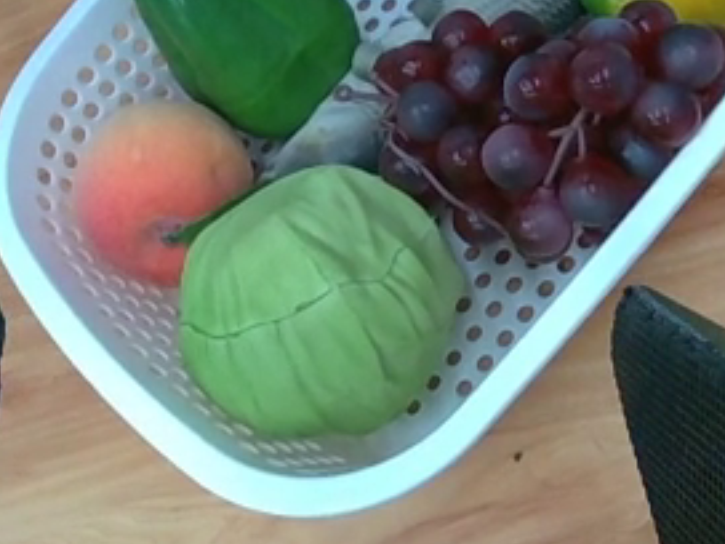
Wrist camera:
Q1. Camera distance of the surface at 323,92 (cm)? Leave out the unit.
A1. 41

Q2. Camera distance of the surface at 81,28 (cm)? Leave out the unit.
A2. 41

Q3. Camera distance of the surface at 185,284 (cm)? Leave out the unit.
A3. 36

